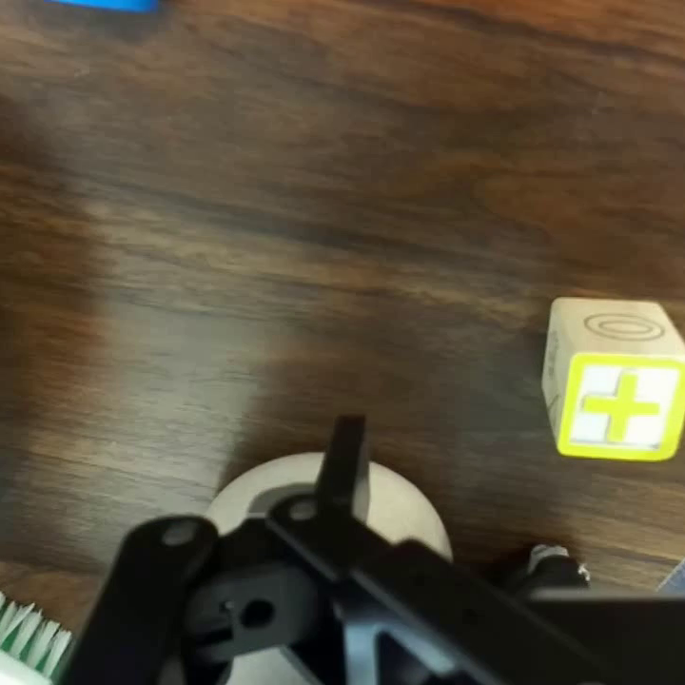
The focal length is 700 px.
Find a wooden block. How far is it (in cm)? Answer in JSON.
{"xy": [620, 360], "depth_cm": 15.9}
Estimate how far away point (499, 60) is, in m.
0.156
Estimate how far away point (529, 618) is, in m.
0.080
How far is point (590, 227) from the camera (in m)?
0.175
